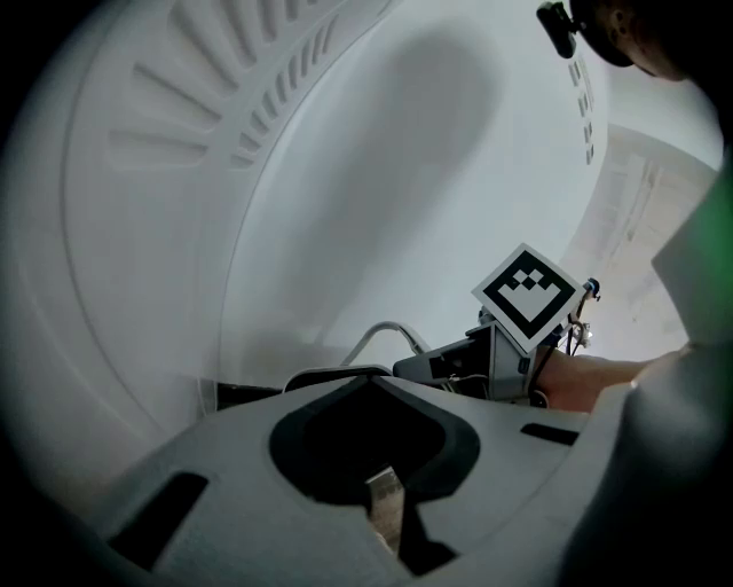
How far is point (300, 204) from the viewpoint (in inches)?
7.34

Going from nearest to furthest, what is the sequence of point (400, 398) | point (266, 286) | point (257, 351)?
point (400, 398) → point (266, 286) → point (257, 351)

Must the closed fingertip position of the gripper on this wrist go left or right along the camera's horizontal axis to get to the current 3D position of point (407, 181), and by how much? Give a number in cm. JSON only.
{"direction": "right", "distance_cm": 4.9}

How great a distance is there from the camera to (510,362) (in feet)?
0.322

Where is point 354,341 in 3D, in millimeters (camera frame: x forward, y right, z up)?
(379, -27, -110)

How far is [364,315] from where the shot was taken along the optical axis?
34.0 cm

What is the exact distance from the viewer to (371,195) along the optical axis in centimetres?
21.0

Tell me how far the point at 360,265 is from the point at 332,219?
84mm

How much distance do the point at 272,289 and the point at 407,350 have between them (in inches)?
16.30

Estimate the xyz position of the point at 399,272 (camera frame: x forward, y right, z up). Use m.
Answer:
(0.305, 0.059, 0.036)

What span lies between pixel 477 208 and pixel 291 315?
395mm

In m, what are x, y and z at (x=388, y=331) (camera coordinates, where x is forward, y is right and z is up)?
(0.406, 0.054, -0.095)

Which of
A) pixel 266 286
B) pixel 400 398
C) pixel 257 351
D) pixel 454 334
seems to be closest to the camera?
pixel 400 398

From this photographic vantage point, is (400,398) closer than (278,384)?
Yes

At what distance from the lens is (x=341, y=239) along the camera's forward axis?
231 mm

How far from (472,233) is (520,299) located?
0.882 feet

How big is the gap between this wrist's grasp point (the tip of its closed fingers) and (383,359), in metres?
0.398

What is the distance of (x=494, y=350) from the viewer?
0.107 m

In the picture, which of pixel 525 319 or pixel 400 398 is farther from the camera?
pixel 525 319

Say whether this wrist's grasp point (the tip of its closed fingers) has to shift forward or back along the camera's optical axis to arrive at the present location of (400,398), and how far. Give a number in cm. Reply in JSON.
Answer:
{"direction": "back", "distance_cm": 3.5}

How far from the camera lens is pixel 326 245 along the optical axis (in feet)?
0.754

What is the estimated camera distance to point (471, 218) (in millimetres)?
290

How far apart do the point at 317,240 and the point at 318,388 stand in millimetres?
186

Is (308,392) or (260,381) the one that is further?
(260,381)

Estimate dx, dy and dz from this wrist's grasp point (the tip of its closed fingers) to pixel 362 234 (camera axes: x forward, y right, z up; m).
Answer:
(0.129, -0.013, 0.136)

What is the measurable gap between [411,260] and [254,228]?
0.247 metres

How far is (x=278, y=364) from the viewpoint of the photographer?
33.6cm
